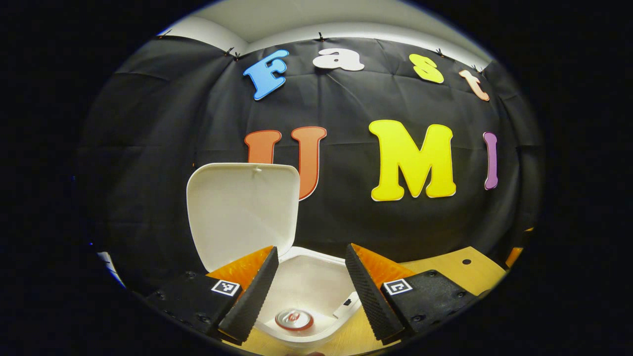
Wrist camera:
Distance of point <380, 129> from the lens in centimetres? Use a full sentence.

Point <380, 129> sits 46.5 cm from the camera.

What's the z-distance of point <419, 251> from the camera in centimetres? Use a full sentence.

In camera coordinates, point <419, 251> has a depth of 45.9 cm.

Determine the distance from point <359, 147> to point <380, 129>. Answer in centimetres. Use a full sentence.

The direct distance between point <359, 147> and point <380, 129> works out to 10.1 cm.

